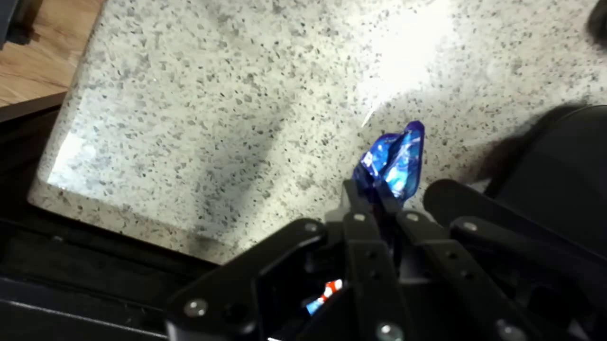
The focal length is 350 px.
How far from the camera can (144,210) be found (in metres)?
0.246

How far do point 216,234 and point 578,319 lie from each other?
0.222m

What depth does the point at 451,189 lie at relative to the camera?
24.0cm

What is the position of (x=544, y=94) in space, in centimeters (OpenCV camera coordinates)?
(20.2, -6.4, 29.4)

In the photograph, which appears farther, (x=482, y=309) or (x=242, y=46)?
(x=242, y=46)

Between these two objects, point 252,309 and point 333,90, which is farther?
point 333,90

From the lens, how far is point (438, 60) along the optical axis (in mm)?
262

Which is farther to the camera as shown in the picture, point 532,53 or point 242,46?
point 532,53

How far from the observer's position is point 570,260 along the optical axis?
10.4cm

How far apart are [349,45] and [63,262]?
23.1cm

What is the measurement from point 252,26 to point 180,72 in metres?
0.055

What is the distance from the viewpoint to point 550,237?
0.190 m

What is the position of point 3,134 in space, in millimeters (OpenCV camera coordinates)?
(-264, -32, 304)

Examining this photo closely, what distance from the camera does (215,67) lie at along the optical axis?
0.228 m

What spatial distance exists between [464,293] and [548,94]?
0.285 m

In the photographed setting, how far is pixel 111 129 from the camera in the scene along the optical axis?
0.738 ft

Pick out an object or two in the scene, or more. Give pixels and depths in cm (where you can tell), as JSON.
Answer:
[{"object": "blue packet", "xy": [400, 163]}, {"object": "counter", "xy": [189, 118], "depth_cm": 23.4}]

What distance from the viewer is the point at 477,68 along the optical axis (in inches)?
10.69
